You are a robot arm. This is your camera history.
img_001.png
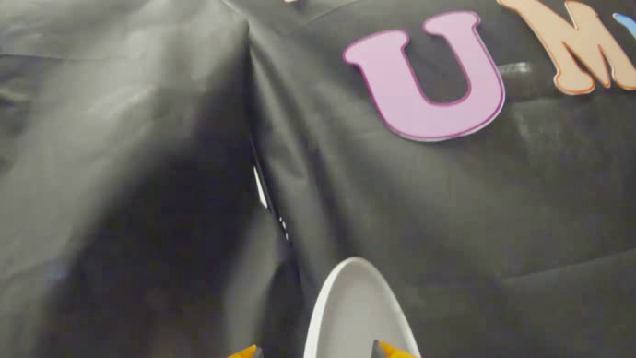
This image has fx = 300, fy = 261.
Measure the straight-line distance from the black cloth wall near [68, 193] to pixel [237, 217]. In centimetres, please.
I get 30.3 centimetres.

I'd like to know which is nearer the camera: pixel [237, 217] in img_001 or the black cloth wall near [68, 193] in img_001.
The closer one is the black cloth wall near [68, 193] in img_001.

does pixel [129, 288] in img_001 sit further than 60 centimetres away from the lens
No

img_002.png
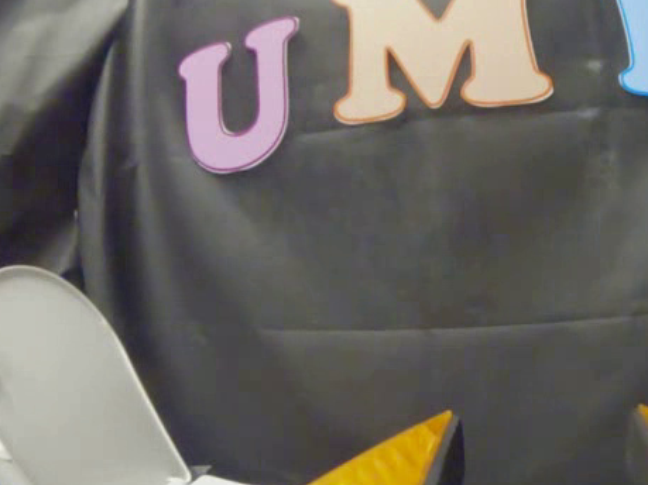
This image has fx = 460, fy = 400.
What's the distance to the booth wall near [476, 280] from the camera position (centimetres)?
72.3 centimetres or so.

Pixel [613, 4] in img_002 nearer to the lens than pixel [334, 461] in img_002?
Yes

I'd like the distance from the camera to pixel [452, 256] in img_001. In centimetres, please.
Depth: 58.1 centimetres.

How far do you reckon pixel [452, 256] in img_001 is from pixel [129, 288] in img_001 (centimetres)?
My estimate is 59.8 centimetres.

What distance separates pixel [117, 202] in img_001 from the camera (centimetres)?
Estimated at 33.3 centimetres.

